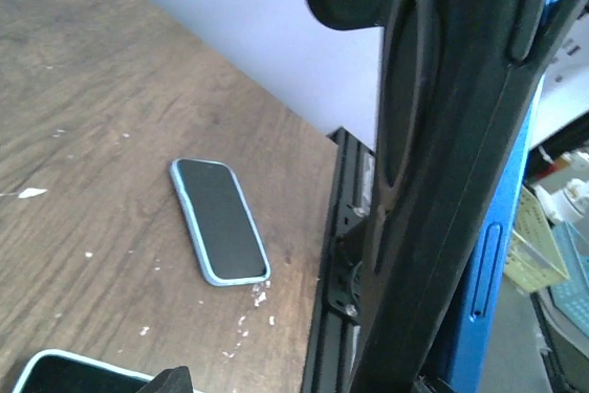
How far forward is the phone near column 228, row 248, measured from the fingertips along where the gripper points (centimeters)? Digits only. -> 30.5
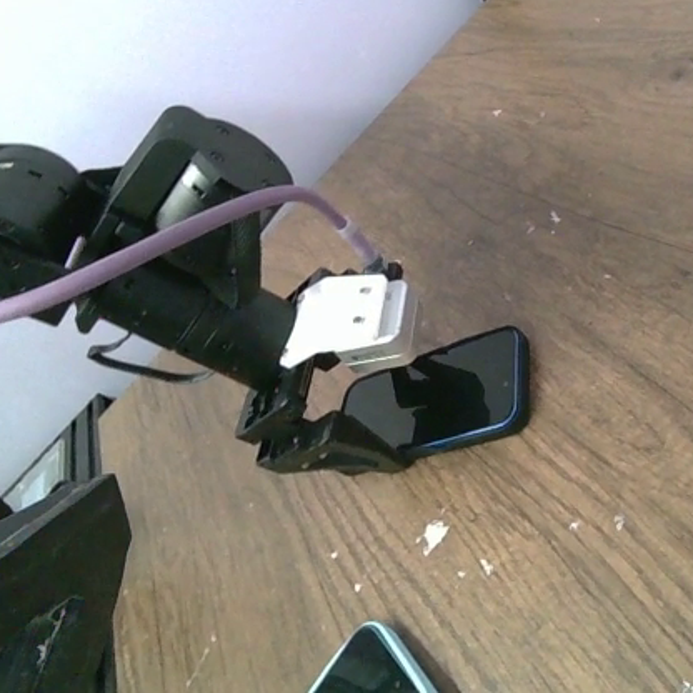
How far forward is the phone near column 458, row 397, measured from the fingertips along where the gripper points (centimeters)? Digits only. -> 27.1
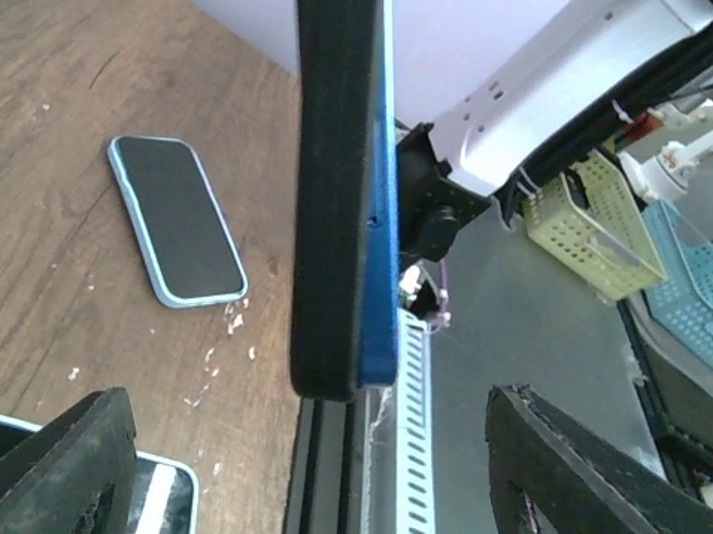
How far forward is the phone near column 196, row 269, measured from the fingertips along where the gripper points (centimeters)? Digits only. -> 30.2
